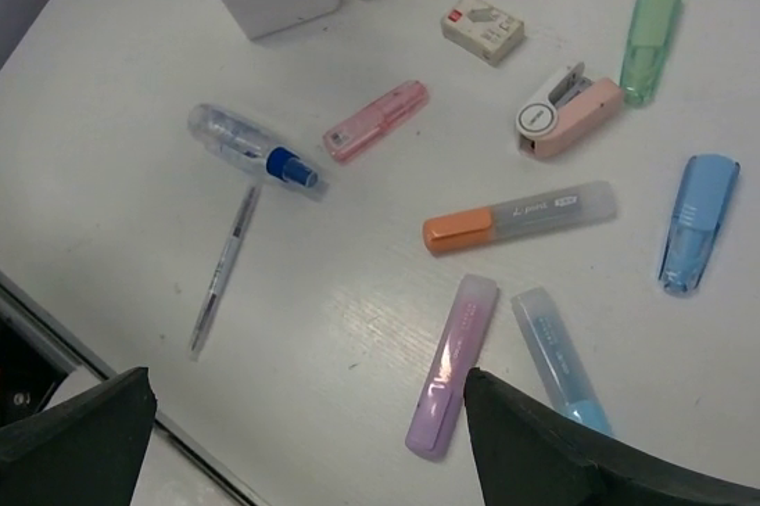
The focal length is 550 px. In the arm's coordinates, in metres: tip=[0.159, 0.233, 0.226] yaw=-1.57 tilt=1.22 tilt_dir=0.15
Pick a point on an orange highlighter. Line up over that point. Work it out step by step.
Orange highlighter: pixel (588, 203)
Where the gripper would land: (445, 445)
Gap right in the picture ≈ 0.098 m
Gap up in the picture ≈ 0.144 m
Picture right, in the arm's axes = (cos(yaw), sin(yaw)) = (cos(-1.57), sin(-1.57)) = (0.001, -1.000)
Picture up, in the arm's axes = (-sin(yaw), cos(yaw)) = (1.000, 0.001)
Move = gap right × picture right + gap up × picture up = 0.098 × (0.001, -1.000) + 0.144 × (1.000, 0.001) = (0.144, -0.098) m
Goal = tip + move = (0.159, 0.233) + (0.144, -0.098) = (0.303, 0.135) m
Distance to move = √(0.144² + (-0.098)²) = 0.174 m
Lined up already (within 0.02 m)? 0.174 ≥ 0.02, so no
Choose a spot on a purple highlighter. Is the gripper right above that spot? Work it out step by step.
Purple highlighter: pixel (441, 401)
Where the gripper would land: (445, 445)
Gap right in the picture ≈ 0.000 m
Gap up in the picture ≈ 0.026 m
Picture right, in the arm's axes = (cos(yaw), sin(yaw)) = (cos(-1.57), sin(-1.57)) = (0.001, -1.000)
Picture up, in the arm's axes = (-sin(yaw), cos(yaw)) = (1.000, 0.001)
Move = gap right × picture right + gap up × picture up = 0.000 × (0.001, -1.000) + 0.026 × (1.000, 0.001) = (0.026, 0.000) m
Goal = tip + move = (0.159, 0.233) + (0.026, 0.000) = (0.185, 0.233) m
Distance to move = √(0.026² + 0.000²) = 0.026 m
Lined up (within 0.02 m)? 0.026 ≥ 0.02, so no
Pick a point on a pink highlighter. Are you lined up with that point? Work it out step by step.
Pink highlighter: pixel (394, 108)
Where the gripper would land: (445, 445)
Gap right in the picture ≈ -0.022 m
Gap up in the picture ≈ 0.245 m
Picture right, in the arm's axes = (cos(yaw), sin(yaw)) = (cos(-1.57), sin(-1.57)) = (0.001, -1.000)
Picture up, in the arm's axes = (-sin(yaw), cos(yaw)) = (1.000, 0.001)
Move = gap right × picture right + gap up × picture up = -0.022 × (0.001, -1.000) + 0.245 × (1.000, 0.001) = (0.245, 0.022) m
Goal = tip + move = (0.159, 0.233) + (0.245, 0.022) = (0.404, 0.255) m
Distance to move = √(0.245² + 0.022²) = 0.246 m
Lined up (within 0.02 m)? 0.246 ≥ 0.02, so no
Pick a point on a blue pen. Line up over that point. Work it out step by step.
Blue pen: pixel (573, 399)
Where the gripper would land: (445, 445)
Gap right in the picture ≈ 0.074 m
Gap up in the picture ≈ 0.023 m
Picture right, in the arm's axes = (cos(yaw), sin(yaw)) = (cos(-1.57), sin(-1.57)) = (0.001, -1.000)
Picture up, in the arm's axes = (-sin(yaw), cos(yaw)) = (1.000, 0.001)
Move = gap right × picture right + gap up × picture up = 0.074 × (0.001, -1.000) + 0.023 × (1.000, 0.001) = (0.023, -0.074) m
Goal = tip + move = (0.159, 0.233) + (0.023, -0.074) = (0.182, 0.159) m
Distance to move = √(0.023² + (-0.074)²) = 0.077 m
Lined up already (within 0.02 m)? 0.077 ≥ 0.02, so no
